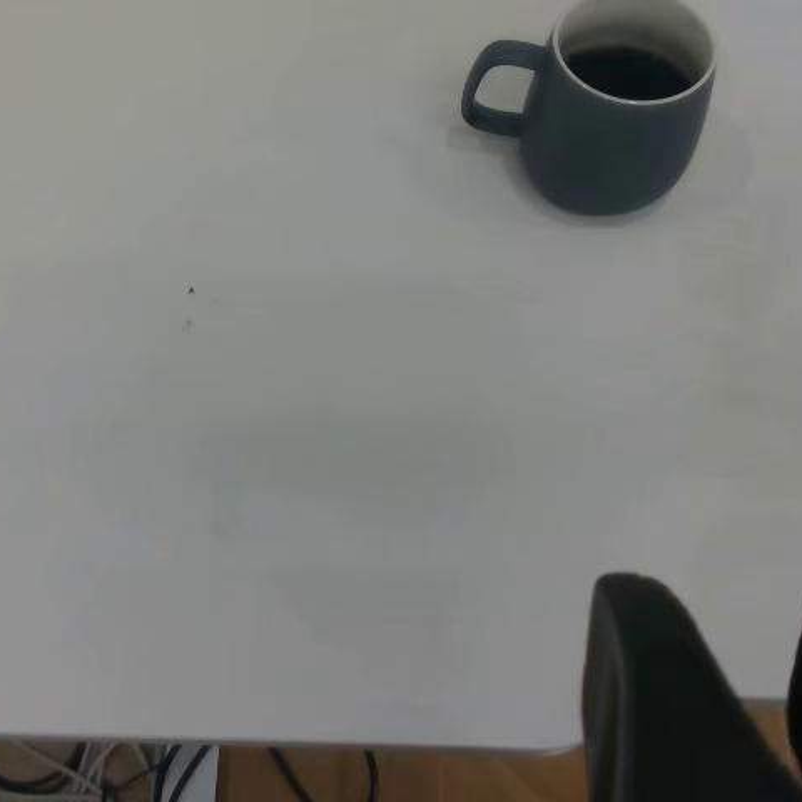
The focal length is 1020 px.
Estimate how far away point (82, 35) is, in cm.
64.0
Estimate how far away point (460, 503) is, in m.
0.501
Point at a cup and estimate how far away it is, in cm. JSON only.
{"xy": [614, 134], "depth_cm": 51.1}
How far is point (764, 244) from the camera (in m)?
0.558
